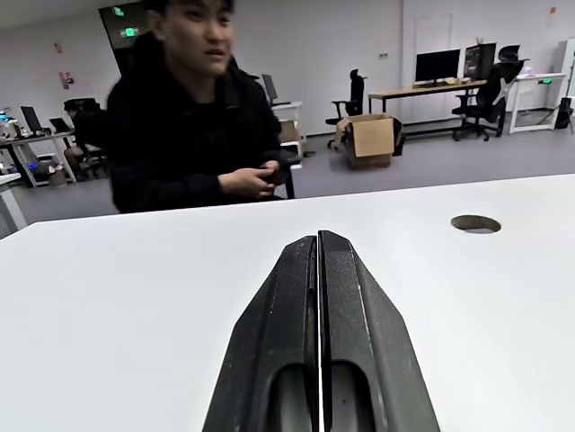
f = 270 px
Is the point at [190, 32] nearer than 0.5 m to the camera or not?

Nope.

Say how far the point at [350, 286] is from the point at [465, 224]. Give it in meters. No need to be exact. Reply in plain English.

Just about 0.39 m.

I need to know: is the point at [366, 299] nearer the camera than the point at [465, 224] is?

Yep.

